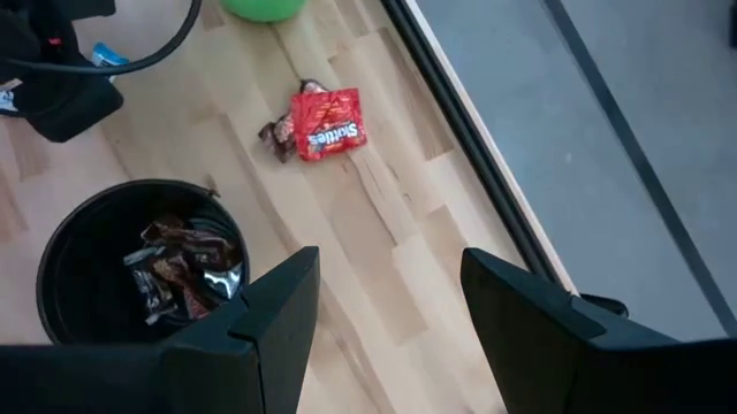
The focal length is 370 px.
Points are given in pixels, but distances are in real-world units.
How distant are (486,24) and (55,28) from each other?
149.8 cm

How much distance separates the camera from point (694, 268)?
1.478 m

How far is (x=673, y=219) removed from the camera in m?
1.492

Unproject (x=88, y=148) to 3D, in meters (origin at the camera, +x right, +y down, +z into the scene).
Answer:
(-0.290, -0.058, 0.385)

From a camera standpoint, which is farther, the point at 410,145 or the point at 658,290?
the point at 658,290

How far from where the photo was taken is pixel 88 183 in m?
0.380

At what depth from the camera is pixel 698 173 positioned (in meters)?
1.545

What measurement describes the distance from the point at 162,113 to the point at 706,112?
6.840ft

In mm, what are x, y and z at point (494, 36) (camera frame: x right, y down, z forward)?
(503, -664, 1467)

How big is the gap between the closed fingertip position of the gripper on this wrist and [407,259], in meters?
0.320

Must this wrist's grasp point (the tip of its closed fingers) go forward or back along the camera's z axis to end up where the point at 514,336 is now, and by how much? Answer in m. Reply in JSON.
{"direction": "back", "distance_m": 0.031}

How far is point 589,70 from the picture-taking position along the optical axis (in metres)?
1.521

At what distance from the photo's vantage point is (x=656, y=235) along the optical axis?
1.467 metres

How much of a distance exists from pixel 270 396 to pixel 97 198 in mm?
279

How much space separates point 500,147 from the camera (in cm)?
139.8

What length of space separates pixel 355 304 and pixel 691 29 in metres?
2.098

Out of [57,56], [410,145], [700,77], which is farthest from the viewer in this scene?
[700,77]

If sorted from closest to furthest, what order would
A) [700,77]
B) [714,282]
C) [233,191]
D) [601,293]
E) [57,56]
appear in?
[57,56] → [233,191] → [601,293] → [714,282] → [700,77]

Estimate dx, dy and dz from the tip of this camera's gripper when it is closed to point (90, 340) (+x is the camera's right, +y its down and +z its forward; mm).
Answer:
(-223, 87, 176)

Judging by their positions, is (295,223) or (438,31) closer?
(295,223)

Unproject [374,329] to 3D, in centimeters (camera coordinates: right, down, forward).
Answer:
(0.9, 13.6, 40.8)

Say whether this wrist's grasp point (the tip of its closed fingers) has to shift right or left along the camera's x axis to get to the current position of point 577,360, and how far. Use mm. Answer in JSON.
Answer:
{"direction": "right", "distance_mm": 23}

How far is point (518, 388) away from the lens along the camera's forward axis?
0.256 ft

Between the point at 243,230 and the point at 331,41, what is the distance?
0.243 metres

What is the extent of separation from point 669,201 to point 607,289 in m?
0.475

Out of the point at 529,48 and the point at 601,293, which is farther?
the point at 529,48

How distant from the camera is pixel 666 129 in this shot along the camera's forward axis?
1.548 metres
